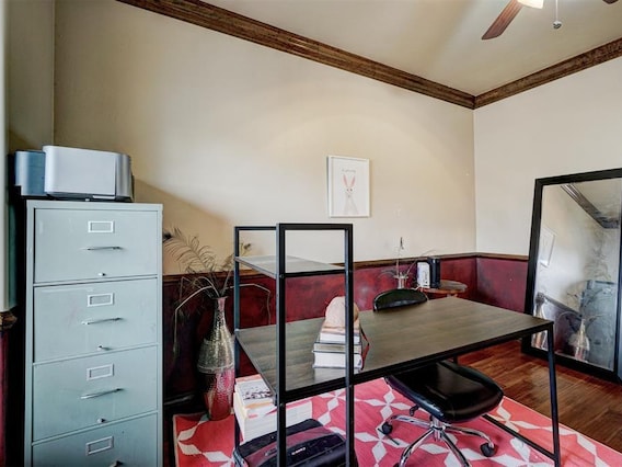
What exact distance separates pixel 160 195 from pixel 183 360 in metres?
1.15

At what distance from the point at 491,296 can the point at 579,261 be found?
1000 mm

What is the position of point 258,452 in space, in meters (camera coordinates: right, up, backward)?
(-0.22, -0.95, -1.37)

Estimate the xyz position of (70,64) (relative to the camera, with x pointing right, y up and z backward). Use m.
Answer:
(-1.47, 1.04, -1.97)

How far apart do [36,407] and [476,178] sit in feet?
14.1

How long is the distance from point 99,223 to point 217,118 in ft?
4.01

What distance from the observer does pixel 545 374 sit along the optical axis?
8.60 ft

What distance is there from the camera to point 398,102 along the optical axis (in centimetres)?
323

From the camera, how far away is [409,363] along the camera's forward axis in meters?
1.12

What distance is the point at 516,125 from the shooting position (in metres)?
3.41

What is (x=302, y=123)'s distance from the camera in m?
2.69

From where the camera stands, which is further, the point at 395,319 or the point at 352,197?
the point at 352,197

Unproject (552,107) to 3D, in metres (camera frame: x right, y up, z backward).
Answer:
(2.48, 1.29, -3.11)

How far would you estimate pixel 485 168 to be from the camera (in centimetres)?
372

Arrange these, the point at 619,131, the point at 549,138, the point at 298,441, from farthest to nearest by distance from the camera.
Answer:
1. the point at 549,138
2. the point at 619,131
3. the point at 298,441

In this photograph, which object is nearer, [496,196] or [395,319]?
[395,319]

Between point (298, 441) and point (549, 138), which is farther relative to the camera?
point (549, 138)

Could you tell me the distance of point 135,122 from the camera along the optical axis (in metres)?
2.12

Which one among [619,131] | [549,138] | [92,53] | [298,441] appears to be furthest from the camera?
[549,138]

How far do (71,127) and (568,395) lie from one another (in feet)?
12.9

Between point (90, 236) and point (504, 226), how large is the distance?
386cm

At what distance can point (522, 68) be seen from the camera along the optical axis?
3119 mm

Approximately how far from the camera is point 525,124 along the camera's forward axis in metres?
3.33
